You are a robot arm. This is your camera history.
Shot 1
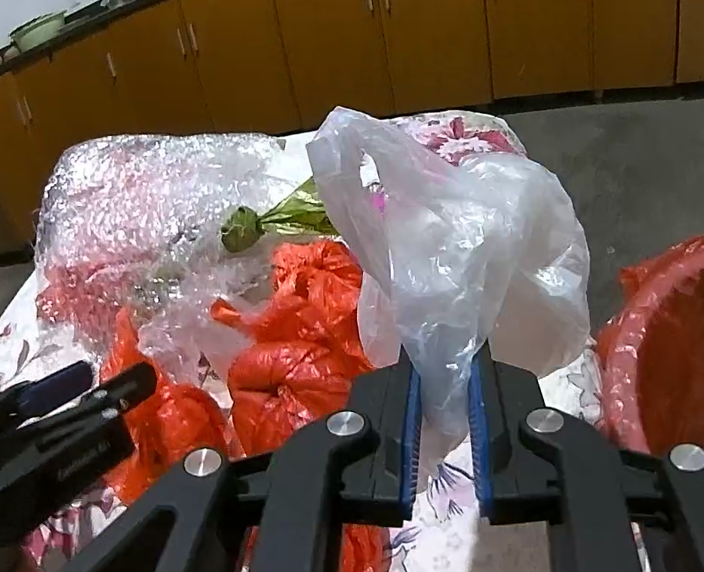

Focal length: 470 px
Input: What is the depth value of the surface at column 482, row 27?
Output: 1416 mm
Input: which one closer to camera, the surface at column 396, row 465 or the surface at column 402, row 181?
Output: the surface at column 396, row 465
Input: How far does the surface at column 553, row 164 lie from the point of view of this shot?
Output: 1325 mm
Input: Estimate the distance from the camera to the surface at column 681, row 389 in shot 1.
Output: 287 mm
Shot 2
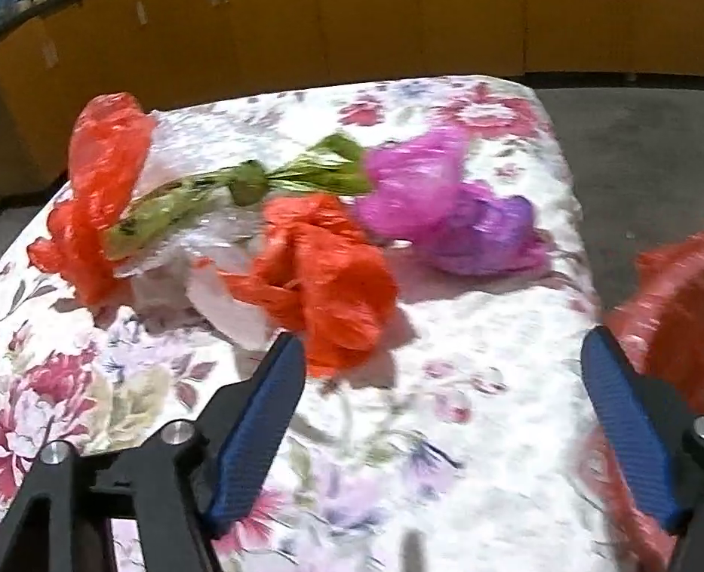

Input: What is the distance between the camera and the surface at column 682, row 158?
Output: 1091 mm
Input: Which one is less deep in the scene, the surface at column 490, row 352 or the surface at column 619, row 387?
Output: the surface at column 619, row 387
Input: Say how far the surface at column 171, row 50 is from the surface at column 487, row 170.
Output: 1814 mm
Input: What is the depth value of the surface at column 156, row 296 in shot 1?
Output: 269 mm
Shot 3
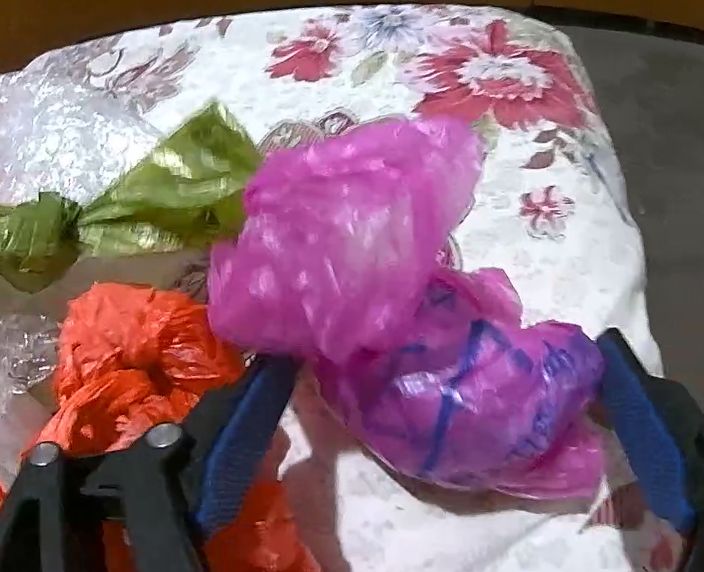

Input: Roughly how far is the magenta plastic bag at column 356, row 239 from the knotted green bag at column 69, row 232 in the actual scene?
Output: 97 mm
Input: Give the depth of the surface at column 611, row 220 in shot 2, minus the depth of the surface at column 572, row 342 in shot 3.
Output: 896 mm
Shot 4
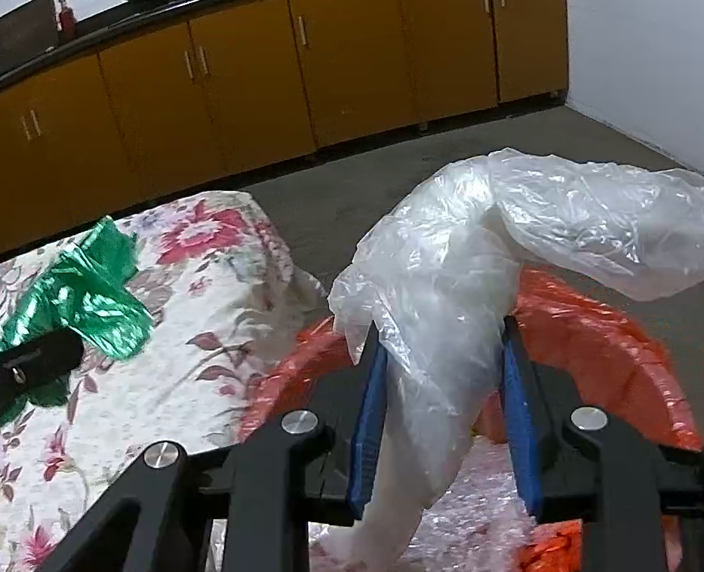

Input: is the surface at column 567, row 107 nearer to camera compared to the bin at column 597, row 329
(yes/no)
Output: no
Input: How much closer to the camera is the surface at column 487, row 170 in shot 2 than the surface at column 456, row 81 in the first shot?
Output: 1223 mm
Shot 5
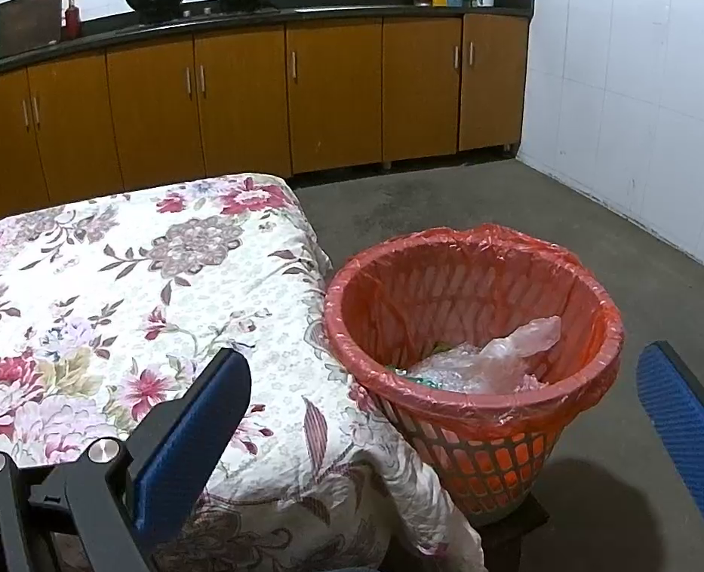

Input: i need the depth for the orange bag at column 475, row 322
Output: 576 mm
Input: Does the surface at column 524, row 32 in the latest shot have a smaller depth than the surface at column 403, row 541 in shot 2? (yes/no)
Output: no
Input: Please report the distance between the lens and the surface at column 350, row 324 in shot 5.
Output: 445 mm
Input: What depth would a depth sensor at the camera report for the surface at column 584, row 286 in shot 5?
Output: 445 mm
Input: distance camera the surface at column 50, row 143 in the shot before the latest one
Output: 1517 mm
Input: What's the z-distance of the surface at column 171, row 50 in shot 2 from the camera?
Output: 1669 mm
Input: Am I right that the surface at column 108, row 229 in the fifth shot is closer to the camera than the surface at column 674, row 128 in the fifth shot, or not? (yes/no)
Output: yes
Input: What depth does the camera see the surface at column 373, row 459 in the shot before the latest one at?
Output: 85 mm
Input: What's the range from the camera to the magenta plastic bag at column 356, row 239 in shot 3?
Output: 89 mm
